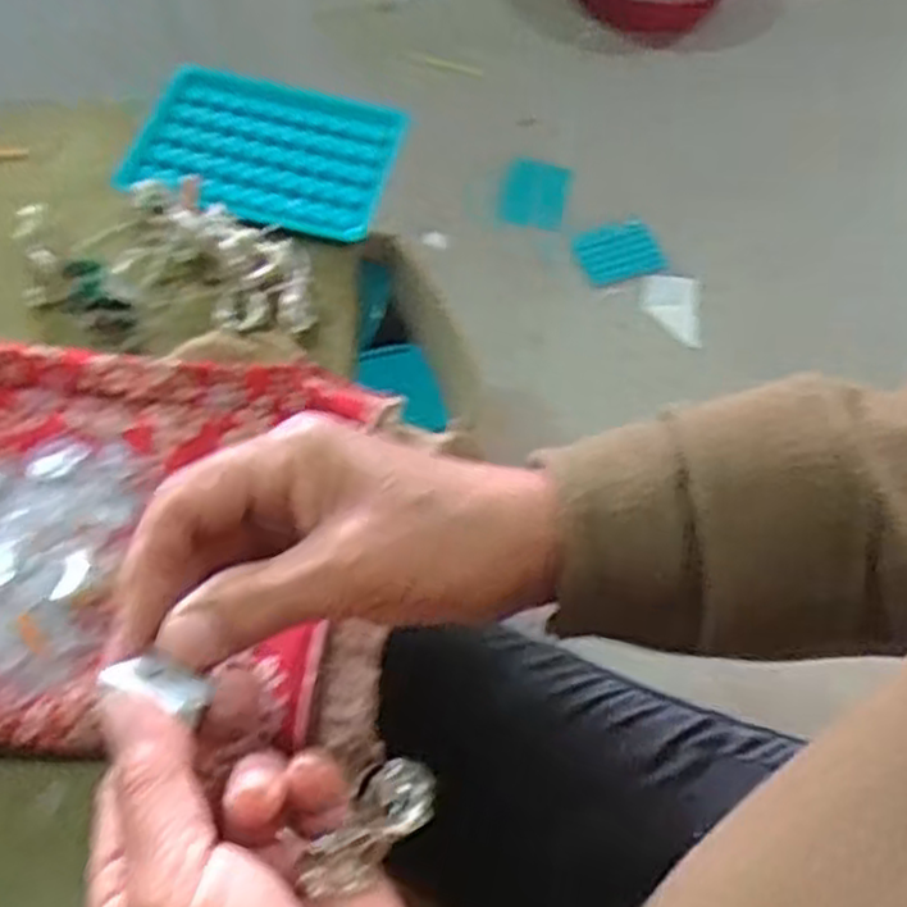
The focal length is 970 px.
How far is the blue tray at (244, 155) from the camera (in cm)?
50.3
